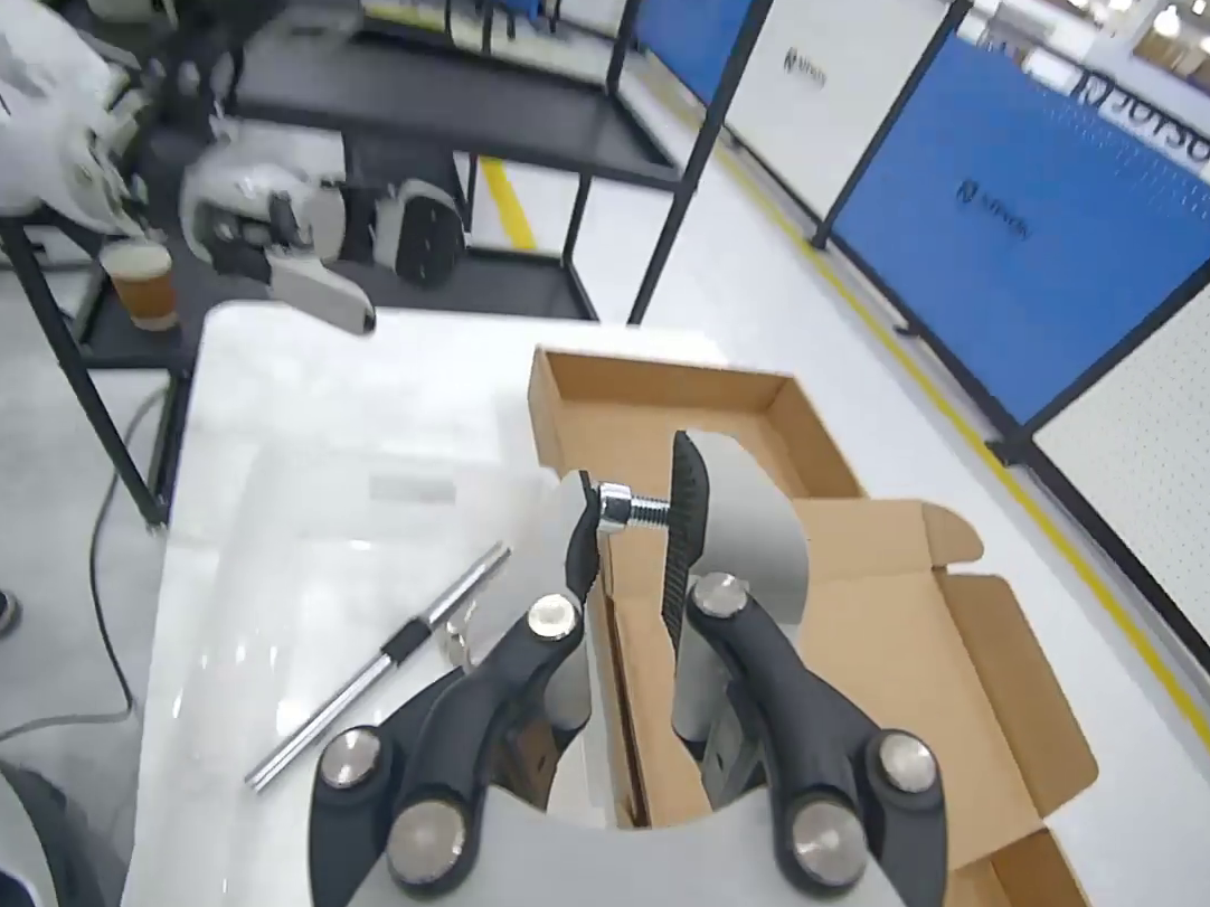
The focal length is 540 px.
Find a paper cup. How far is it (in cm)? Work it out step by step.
Position in the image: (143, 286)
Opposite edges: (114, 289), (171, 283)
Apparent span = sqrt((171 - 114)^2 + (289 - 283)^2) = 57 px
Physical span: about 6.2 cm
Depth = focal length * physical span / apparent span = 540 * 6.2 / 57 = 58.7 cm
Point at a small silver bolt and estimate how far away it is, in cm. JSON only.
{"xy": [623, 506], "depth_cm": 11.9}
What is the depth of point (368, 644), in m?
0.36
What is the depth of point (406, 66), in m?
0.77
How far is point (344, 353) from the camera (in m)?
0.52
